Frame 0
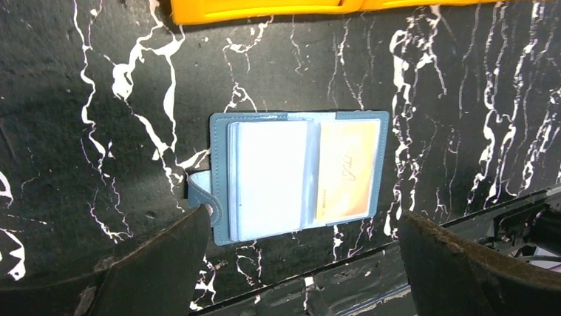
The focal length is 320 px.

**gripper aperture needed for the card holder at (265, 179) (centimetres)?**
9.9 cm

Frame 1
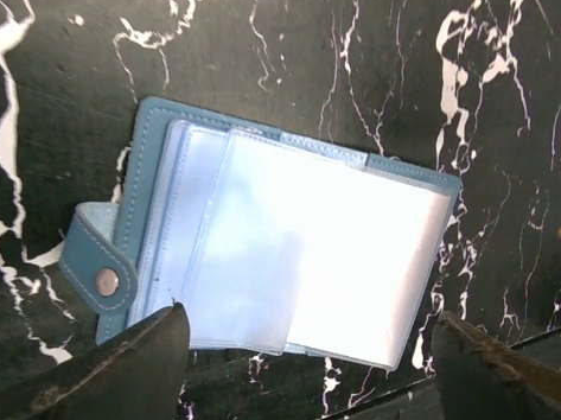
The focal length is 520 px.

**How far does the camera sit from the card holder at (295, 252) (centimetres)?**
23.4 cm

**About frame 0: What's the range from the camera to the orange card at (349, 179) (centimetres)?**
28.6 cm

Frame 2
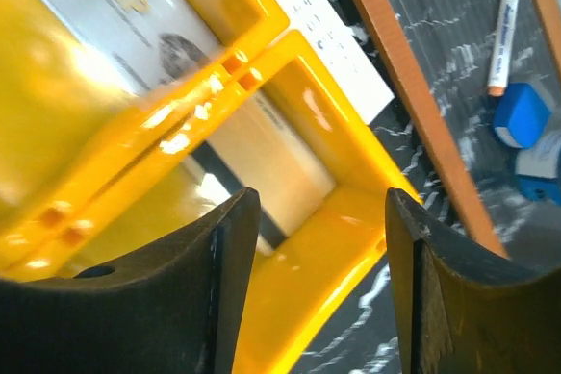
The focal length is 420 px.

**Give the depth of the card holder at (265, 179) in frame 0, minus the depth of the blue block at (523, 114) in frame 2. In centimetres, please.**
-8.4 cm

